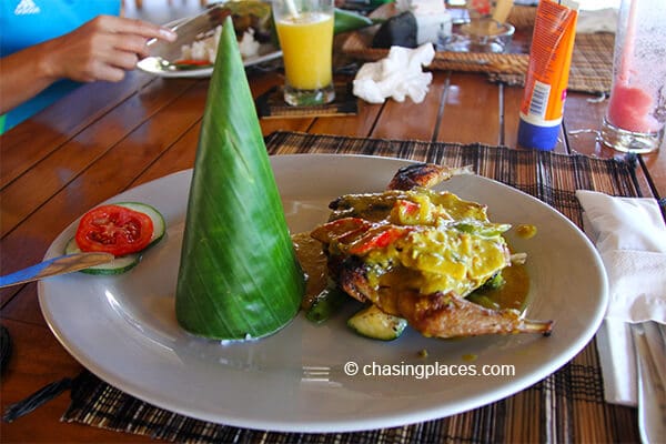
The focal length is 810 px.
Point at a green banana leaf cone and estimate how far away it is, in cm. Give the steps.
Location: (235, 221)
Opposite edges: (229, 19), (240, 339)
Size in the image = √((240 - 229)² + (339 - 19)²) = 320 px
Real size ≈ 17.2 cm
Distance = focal length × real size / size in the image = 810 × 17.2 / 320 = 43.5 cm
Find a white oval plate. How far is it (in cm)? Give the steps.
Location: (309, 350)
Opposite edges: (56, 332), (602, 305)
Size in the image = √((602 - 56)² + (332 - 305)²) = 547 px
Real size ≈ 29.2 cm
Distance = focal length × real size / size in the image = 810 × 29.2 / 547 = 43.2 cm
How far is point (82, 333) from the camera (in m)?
0.434
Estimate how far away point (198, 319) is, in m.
0.444
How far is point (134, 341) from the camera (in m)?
0.437
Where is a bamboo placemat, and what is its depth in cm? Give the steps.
Location: (515, 61)
Opposite edges: (342, 46), (611, 61)
Size in the image = √((611 - 342)² + (61 - 46)²) = 269 px
Real size ≈ 27.6 cm
Distance = focal length × real size / size in the image = 810 × 27.6 / 269 = 83.1 cm
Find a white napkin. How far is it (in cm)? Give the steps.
Location: (627, 279)
Opposite edges: (625, 403), (627, 199)
Size in the image = √((627 - 625)² + (403 - 199)²) = 204 px
Real size ≈ 11.8 cm
Distance = focal length × real size / size in the image = 810 × 11.8 / 204 = 46.9 cm
